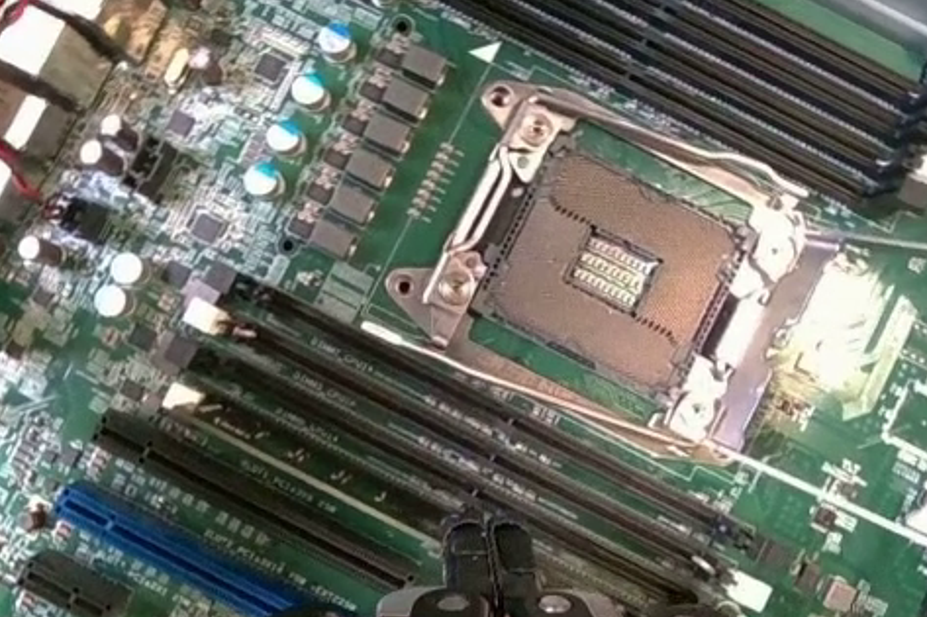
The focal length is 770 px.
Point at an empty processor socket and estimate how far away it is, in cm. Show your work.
Location: (620, 265)
Endpoints: (512, 221), (714, 322)
Size in pixels = √((714 − 512)² + (322 − 221)²) = 226 px
Real size ≈ 5.9 cm
Distance = focal length × real size / size in pixels = 770 × 5.9 / 226 = 20.1 cm
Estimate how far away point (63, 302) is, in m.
0.204
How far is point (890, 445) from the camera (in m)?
0.202
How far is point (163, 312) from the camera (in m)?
0.204
